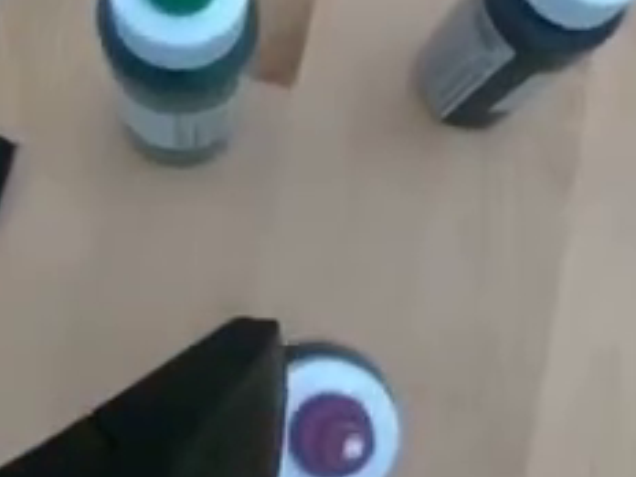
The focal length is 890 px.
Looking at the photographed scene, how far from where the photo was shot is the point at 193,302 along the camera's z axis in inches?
10.28

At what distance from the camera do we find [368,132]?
0.276 meters

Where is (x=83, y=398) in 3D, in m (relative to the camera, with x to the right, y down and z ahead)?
(-0.063, 0.043, 0.253)

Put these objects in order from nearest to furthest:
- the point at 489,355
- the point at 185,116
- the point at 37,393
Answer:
the point at 185,116 → the point at 37,393 → the point at 489,355

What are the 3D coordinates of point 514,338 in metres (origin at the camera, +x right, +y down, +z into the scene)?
(0.060, 0.031, 0.274)

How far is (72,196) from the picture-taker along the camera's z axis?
26.0 centimetres

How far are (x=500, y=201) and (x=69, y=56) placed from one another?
137mm

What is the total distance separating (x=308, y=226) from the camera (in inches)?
10.59

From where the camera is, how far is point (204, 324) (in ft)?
0.856

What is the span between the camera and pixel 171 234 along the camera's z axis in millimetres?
262

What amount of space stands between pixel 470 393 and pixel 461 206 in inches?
2.23

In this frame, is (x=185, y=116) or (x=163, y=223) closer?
(x=185, y=116)

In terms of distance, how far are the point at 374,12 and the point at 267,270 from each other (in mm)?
89

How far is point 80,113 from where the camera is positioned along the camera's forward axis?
26.3 cm

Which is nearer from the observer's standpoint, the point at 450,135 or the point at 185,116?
the point at 185,116

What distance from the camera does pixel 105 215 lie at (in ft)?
0.855

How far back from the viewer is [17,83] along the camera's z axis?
10.31 inches

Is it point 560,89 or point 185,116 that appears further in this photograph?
point 560,89

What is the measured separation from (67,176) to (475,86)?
0.118m

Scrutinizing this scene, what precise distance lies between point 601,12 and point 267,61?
0.113 m

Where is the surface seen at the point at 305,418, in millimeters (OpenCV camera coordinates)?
(-3, 48, 247)

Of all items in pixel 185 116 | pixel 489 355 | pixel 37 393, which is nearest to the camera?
pixel 185 116

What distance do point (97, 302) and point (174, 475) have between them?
19.4 centimetres
